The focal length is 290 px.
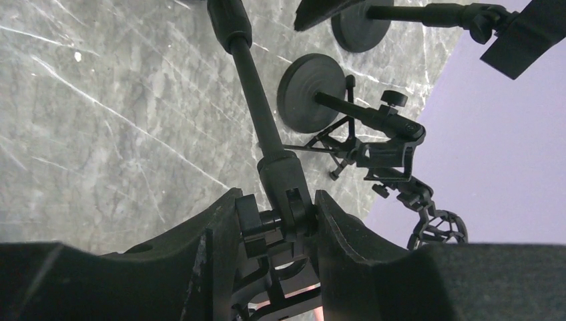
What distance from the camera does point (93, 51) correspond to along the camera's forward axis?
26.8 centimetres

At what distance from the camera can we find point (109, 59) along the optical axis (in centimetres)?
27.7

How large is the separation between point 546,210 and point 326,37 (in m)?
0.430

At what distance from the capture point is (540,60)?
1.582 ft

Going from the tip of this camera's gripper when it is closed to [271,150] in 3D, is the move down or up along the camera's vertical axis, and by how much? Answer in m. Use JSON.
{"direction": "up", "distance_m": 0.023}

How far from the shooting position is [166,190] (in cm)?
36.5

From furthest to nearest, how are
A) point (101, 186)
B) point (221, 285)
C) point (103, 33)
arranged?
point (101, 186) → point (103, 33) → point (221, 285)

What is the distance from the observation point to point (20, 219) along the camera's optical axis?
29.0cm

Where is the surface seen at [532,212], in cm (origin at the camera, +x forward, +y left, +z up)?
(45.5, -38.9, -8.5)

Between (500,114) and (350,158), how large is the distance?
0.321 metres

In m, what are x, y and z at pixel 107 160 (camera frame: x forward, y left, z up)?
(0.313, 0.197, -0.002)

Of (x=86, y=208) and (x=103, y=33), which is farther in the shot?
(x=86, y=208)

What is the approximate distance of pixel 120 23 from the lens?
0.270 meters

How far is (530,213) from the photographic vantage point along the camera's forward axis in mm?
458

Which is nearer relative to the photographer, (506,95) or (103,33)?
(103,33)

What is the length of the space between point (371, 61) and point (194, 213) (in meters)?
0.360

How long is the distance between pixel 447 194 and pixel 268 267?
20.46 inches

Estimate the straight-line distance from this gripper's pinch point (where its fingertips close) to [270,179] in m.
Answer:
0.015

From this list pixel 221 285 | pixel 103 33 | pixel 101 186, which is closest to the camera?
pixel 221 285

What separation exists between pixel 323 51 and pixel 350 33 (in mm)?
43

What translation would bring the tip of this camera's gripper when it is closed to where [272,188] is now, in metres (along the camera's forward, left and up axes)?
(-0.013, 0.002, 0.005)

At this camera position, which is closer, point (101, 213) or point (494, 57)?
point (494, 57)

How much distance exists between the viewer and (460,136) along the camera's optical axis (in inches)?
21.64

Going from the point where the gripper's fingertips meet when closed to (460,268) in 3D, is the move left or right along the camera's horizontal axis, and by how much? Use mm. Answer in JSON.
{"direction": "right", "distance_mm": 25}

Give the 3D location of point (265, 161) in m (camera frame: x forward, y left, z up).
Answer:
(0.143, 0.011, -0.001)

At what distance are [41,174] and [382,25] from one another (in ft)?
1.517

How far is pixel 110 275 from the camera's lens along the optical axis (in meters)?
0.043
